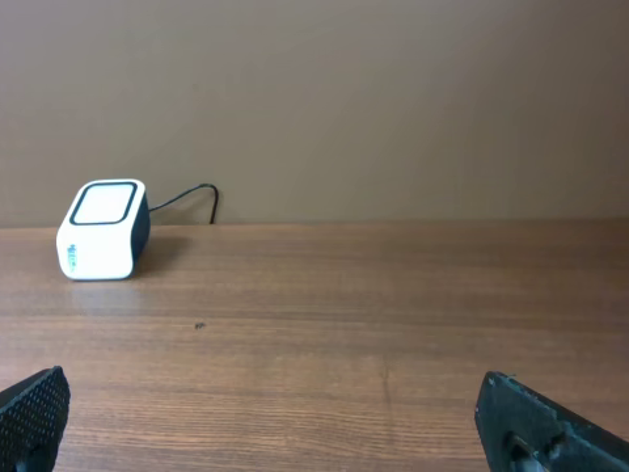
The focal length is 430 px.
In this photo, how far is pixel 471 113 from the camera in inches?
22.62

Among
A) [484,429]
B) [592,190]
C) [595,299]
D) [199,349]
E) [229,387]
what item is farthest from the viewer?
[592,190]

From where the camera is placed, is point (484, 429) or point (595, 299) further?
point (595, 299)

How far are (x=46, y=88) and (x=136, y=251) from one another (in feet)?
0.887

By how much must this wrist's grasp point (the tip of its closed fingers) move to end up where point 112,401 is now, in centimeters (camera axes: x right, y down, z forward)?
(-15.1, 9.7, 22.7)

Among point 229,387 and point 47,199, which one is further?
point 47,199

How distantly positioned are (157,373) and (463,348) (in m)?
0.267

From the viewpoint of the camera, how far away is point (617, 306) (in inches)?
17.71

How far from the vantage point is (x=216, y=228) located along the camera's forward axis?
61.6 cm

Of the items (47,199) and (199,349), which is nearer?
(199,349)

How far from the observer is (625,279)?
0.493 meters

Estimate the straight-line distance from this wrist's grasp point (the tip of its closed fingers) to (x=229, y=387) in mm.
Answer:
268

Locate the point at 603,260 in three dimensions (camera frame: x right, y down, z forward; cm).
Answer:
(33.7, 2.8, 53.2)

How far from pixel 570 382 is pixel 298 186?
0.391 m

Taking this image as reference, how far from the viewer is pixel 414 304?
1.467 feet

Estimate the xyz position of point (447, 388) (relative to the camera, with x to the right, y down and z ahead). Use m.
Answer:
(0.104, 0.120, 0.346)

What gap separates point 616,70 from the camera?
55.4 cm

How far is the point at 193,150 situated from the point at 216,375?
0.347 meters

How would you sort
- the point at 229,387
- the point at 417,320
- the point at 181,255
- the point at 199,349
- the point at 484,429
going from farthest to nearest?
the point at 181,255, the point at 417,320, the point at 199,349, the point at 229,387, the point at 484,429

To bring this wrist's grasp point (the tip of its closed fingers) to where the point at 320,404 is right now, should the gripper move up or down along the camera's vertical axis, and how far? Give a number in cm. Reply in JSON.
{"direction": "down", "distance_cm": 9.5}

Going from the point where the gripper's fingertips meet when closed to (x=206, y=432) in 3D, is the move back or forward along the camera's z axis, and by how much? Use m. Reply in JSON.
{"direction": "forward", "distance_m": 0.206}

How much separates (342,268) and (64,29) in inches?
18.35

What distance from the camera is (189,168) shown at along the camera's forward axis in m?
0.599

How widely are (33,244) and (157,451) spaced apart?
0.436 meters

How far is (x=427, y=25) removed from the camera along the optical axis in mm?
525

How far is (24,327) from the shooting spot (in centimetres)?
40.3

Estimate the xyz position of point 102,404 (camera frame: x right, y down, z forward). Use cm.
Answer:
(-16.7, 13.3, 31.9)
